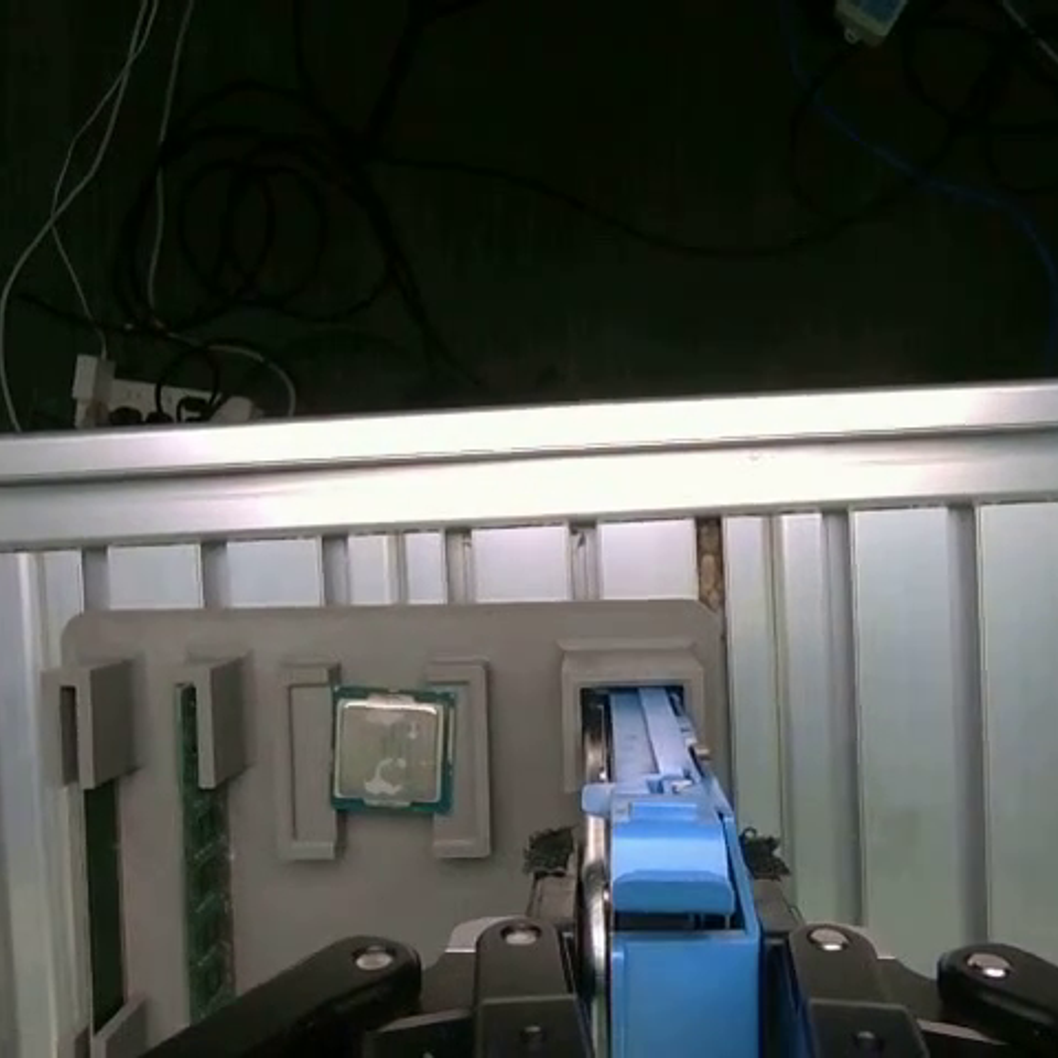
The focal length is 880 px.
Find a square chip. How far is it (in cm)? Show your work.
Position in the image: (391, 748)
Edge pixels: (331, 750), (452, 750)
Apparent size = 452 - 331 = 121 px
Real size ≈ 3.7 cm
Depth = focal length · real size / apparent size = 880 · 3.7 / 121 = 26.9 cm
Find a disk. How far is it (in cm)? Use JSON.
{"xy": [644, 748], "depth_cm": 18.1}
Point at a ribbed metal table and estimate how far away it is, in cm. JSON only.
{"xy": [975, 662], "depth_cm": 27.5}
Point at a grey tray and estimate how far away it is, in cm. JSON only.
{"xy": [223, 640], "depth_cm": 27.1}
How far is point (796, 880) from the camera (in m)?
0.278
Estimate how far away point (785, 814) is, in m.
0.278
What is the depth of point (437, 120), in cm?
108.5
